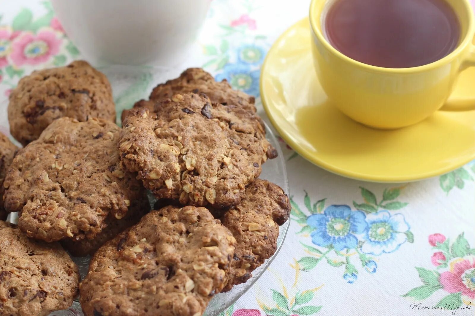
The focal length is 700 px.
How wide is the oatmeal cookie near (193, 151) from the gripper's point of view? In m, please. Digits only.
0.076
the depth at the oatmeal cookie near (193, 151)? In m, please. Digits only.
0.365
